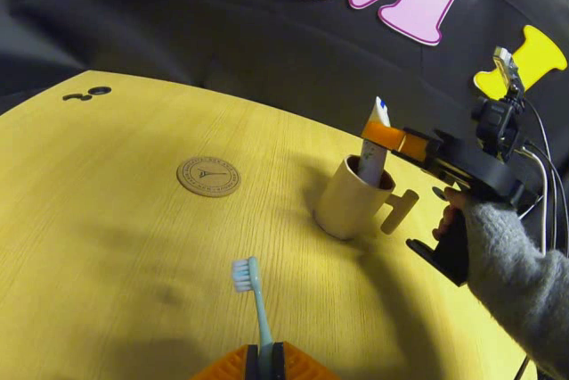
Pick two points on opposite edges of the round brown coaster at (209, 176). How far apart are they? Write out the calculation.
Real span ≈ 9.7 cm
Edges: (176, 175), (240, 178)
Apparent span = sqrt((240 - 176)^2 + (178 - 175)^2) = 64 px
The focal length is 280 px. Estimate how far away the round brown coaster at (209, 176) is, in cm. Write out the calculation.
Distance = focal length * real span / apparent span = 280 * 9.7 / 64 = 42.4 cm
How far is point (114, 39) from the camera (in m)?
0.462
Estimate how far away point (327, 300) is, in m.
0.320
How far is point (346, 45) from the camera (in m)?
0.460
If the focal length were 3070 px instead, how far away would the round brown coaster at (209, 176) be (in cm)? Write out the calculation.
Distance = focal length * real span / apparent span = 3070 * 9.7 / 64 = 465.3 cm
